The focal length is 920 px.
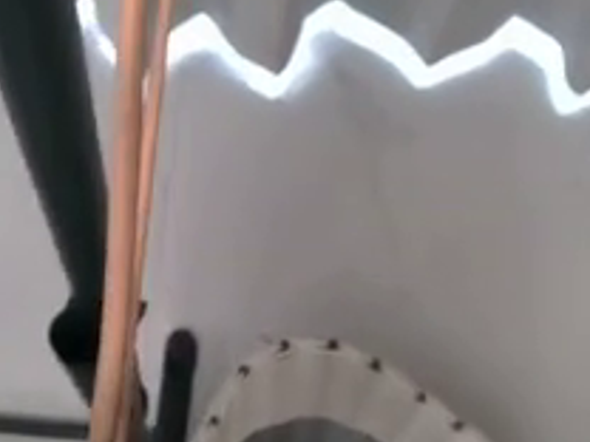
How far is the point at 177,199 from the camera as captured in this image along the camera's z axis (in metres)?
1.171

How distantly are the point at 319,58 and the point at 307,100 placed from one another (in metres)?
0.060

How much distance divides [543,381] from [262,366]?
59.2 centimetres

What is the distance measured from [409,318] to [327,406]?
1.364 ft

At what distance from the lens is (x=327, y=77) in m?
1.246

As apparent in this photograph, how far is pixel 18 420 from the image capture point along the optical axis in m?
1.041

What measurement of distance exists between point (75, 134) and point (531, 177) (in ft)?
3.508

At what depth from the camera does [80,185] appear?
261mm

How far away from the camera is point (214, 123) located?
1.212 m

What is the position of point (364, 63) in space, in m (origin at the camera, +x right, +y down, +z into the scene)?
(0.089, -0.205, 1.260)

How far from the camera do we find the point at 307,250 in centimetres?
116.8

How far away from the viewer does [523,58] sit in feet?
4.168

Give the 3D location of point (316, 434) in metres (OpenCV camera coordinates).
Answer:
(0.019, 0.195, 0.821)

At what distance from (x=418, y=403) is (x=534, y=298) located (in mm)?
561

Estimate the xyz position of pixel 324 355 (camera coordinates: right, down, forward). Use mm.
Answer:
(21, 101, 678)

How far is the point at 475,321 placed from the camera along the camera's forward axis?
1165mm

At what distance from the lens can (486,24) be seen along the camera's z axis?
1108 mm

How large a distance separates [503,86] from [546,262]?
243mm
